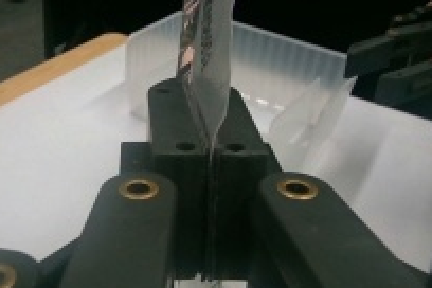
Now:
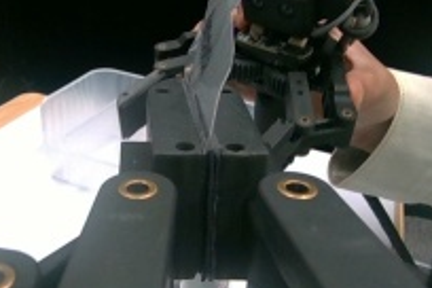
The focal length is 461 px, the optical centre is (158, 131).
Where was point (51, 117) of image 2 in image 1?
[136, 54]
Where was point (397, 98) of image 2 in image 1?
moved
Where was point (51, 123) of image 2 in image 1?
[135, 60]
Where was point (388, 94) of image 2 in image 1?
moved
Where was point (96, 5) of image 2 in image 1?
out of view
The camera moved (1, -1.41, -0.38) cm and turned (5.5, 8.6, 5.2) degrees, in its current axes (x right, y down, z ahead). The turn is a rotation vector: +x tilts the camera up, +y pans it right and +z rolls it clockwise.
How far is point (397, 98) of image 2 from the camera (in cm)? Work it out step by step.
Same point in image 1: it moved, so can't triangulate
Depth ≈ 31.3 cm
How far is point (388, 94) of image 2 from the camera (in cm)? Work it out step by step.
Same point in image 1: it moved, so can't triangulate
Depth ≈ 30.9 cm
